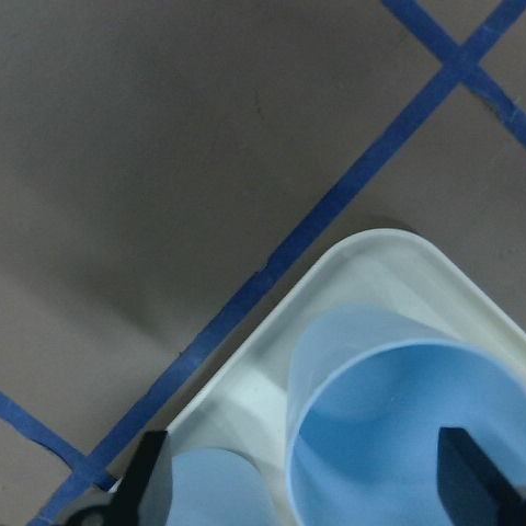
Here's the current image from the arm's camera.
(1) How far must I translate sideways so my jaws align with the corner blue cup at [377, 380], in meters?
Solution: 0.037 m to the right
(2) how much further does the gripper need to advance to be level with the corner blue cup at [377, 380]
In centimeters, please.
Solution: 6.0 cm
